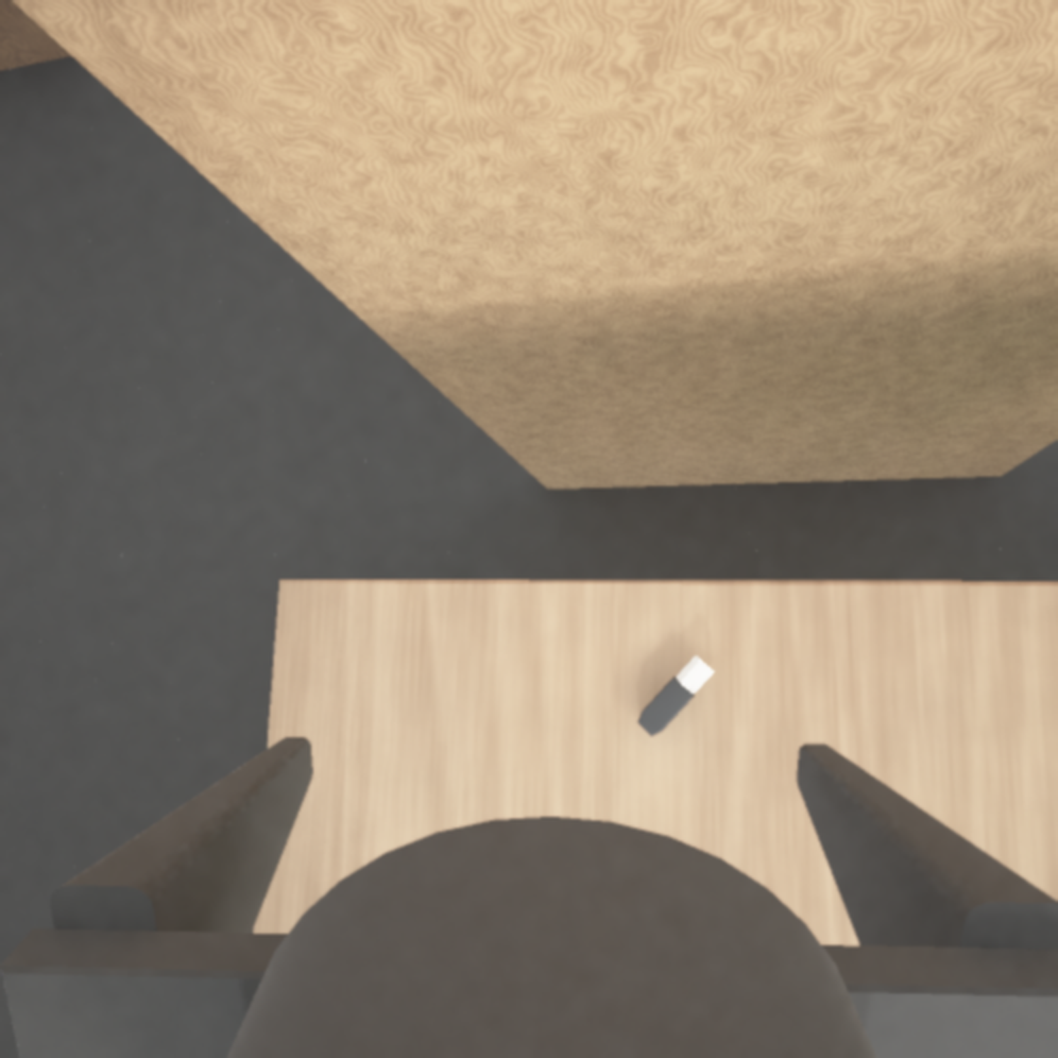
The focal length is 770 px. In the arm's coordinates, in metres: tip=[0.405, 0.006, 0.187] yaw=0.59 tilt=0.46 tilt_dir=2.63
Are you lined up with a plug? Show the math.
Plug: pixel (673, 698)
Going straight down, the gripper lands at: (666, 692)
Gap right in the picture ≈ 0.003 m
Gap up in the picture ≈ -0.002 m
Picture right, in the arm's axes = (cos(yaw), sin(yaw)) = (cos(0.59), sin(0.59)) = (0.831, 0.556)
Picture up, in the arm's axes = (-sin(yaw), cos(yaw)) = (-0.556, 0.831)
Move = gap right · picture right + gap up · picture up = 0.003 · (0.831, 0.556) + (-0.002) · (-0.556, 0.831) = (0.004, 0.000) m
Goal = tip + move = (0.405, 0.006) + (0.004, 0.000) = (0.409, 0.006) m
Distance to move = √(0.004² + 0.000²) = 0.004 m
Lined up (within 0.02 m)? 0.004 < 0.02, so yes
